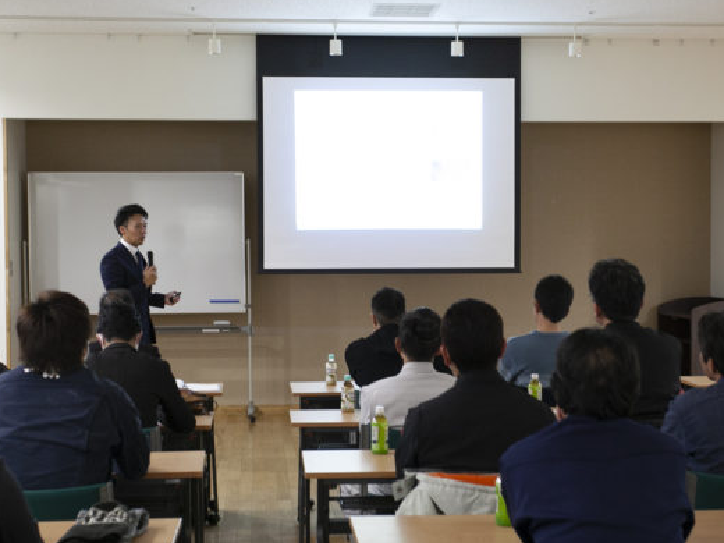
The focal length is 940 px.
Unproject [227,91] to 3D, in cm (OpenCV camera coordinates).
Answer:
(-110, -148, 773)

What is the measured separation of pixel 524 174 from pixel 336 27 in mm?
2336

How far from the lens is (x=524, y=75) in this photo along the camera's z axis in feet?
25.9

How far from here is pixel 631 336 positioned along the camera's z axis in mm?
3978

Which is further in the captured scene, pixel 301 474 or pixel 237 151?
pixel 237 151

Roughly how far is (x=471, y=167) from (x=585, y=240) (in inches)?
60.2

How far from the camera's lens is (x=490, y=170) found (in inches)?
312

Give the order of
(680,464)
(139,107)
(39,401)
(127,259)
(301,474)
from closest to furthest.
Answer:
1. (680,464)
2. (39,401)
3. (301,474)
4. (127,259)
5. (139,107)

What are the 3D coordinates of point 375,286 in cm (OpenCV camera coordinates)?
(12, 13, 864)

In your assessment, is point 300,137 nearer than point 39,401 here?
No

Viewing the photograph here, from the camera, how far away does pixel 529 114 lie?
7.91m

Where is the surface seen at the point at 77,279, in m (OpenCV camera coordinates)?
(-2.44, 0.07, 8.07)

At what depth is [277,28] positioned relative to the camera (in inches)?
296

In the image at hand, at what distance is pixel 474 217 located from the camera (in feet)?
26.2

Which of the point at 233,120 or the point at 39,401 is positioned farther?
the point at 233,120

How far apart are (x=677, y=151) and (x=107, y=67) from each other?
17.0 ft

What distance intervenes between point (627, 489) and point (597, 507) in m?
0.08

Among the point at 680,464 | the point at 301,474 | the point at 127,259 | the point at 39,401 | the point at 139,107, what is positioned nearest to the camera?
the point at 680,464

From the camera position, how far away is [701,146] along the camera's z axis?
881cm

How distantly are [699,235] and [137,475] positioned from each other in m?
7.01

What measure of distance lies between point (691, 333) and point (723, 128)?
195cm

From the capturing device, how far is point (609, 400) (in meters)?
2.11

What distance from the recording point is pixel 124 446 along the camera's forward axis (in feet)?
10.0
